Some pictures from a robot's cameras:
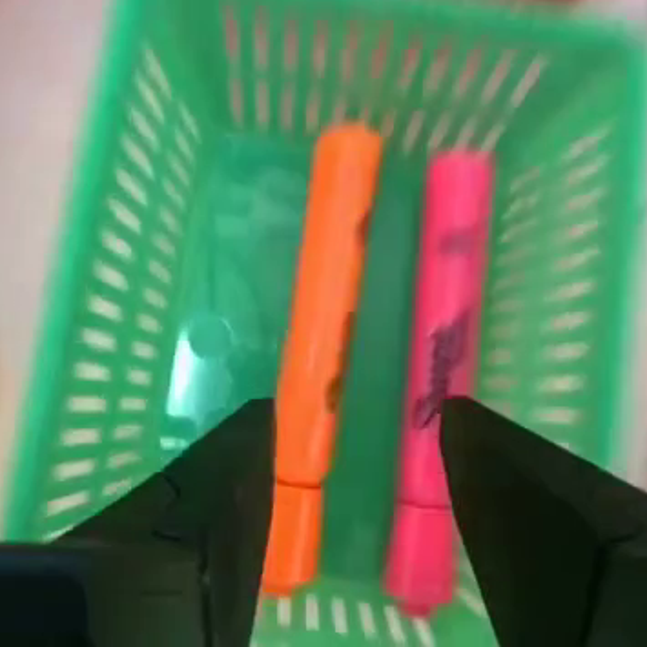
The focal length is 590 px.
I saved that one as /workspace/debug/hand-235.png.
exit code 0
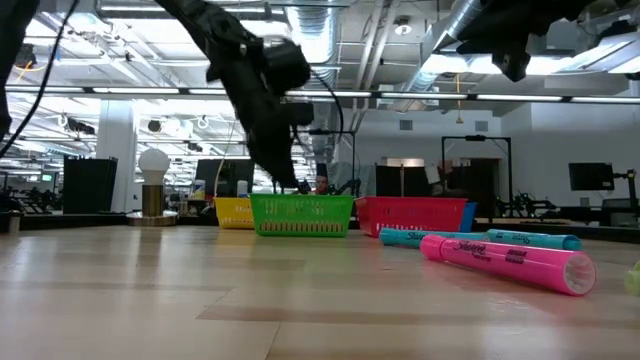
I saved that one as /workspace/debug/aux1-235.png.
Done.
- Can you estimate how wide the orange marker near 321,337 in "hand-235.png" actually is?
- around 0.017 m
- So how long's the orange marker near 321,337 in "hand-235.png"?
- around 0.124 m
